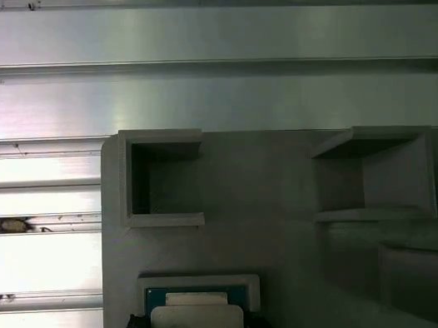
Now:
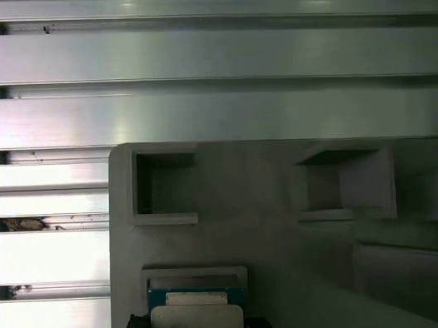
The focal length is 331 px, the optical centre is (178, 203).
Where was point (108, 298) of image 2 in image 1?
[100, 309]
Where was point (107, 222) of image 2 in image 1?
[99, 223]
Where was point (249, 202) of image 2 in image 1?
[260, 200]
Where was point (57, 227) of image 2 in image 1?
[43, 229]
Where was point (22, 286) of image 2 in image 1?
[3, 296]
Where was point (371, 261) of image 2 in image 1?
[402, 268]
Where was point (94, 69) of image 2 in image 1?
[85, 50]
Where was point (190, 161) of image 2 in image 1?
[194, 153]
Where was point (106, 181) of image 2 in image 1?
[98, 176]
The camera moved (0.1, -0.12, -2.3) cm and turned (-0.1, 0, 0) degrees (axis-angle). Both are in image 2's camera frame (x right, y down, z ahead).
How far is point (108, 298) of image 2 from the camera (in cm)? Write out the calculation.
Same point in image 1: (100, 309)
Lens distortion: small
With the camera's turn undone = (100, 309) rotated by (0.1, 0, 0) degrees = (100, 308)
Shift in y = 308 - 298 = 10 px
Pixels from centre = 308 - 203 = 105 px
Depth = (focal length * move down - pixels from centre * move ahead) / shift = (331 * (-0.12) - 105 * (-2.3)) / 10 = (-39.72 - (-241.5)) / 10 = 201.78 / 10 = 20.2 cm
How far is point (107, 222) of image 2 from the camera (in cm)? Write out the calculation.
Same point in image 1: (99, 223)
Lens distortion: small
With the camera's turn undone = (99, 223) rotated by (0.1, 0, 0) degrees = (99, 222)
Shift in x = 99 - 107 = -8 px, too small to triangulate
Depth ≈ 19.6 cm
